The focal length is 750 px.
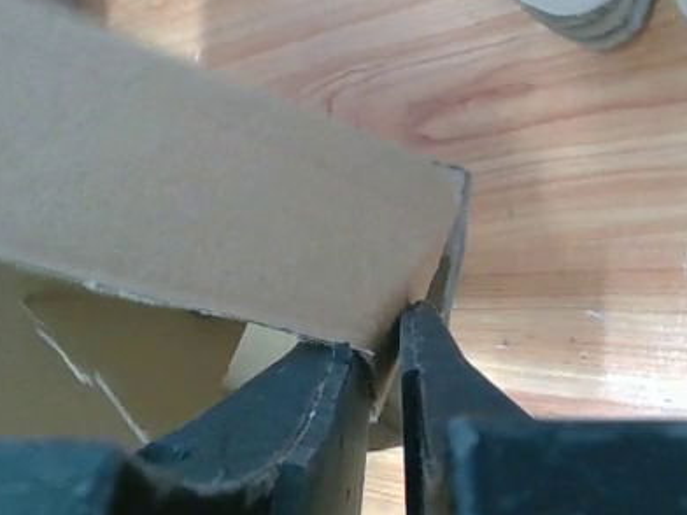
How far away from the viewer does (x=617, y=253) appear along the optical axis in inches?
7.91

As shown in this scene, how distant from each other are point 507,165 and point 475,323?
0.05 m

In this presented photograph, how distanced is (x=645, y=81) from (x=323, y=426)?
6.04 inches

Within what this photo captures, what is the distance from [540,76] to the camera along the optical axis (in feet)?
0.72

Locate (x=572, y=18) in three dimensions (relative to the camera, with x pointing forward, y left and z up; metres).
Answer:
(0.181, -0.058, 0.060)

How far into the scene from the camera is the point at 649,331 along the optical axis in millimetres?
195

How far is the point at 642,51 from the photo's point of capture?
0.643 ft

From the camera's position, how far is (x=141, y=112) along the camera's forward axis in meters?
0.11

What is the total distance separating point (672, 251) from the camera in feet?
0.62

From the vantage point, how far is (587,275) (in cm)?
20.7

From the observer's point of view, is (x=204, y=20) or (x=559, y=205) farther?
(x=204, y=20)

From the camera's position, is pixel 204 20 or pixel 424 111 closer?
pixel 424 111

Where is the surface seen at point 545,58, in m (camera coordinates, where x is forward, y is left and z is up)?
(0.218, -0.061, 0.060)

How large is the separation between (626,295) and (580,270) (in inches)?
0.60

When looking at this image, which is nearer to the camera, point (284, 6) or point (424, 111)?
point (424, 111)

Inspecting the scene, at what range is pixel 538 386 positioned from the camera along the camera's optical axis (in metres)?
0.22

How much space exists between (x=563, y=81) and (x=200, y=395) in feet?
0.48
